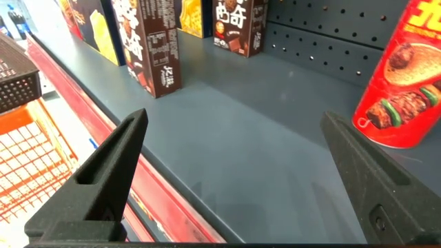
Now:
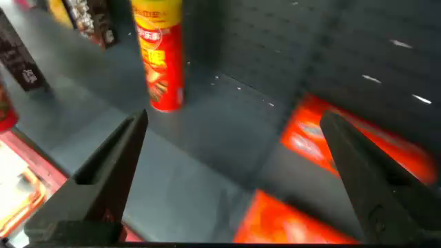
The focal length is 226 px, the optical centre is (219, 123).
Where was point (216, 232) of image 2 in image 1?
out of view
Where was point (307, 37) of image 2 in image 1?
out of view
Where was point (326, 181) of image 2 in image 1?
out of view
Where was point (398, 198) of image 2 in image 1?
on the gripper
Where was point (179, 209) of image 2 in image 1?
out of view
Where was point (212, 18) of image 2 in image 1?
out of view
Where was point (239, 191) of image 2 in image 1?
out of view
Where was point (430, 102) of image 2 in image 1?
out of view
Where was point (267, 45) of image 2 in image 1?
out of view
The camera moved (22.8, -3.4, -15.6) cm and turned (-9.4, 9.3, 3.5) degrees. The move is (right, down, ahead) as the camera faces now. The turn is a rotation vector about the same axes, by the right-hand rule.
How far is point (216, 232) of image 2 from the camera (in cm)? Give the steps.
Same point in image 1: out of view, so can't triangulate
Depth by eye: about 32.3 cm
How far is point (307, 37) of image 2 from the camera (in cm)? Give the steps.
Same point in image 1: out of view, so can't triangulate
Depth by eye: about 33.3 cm
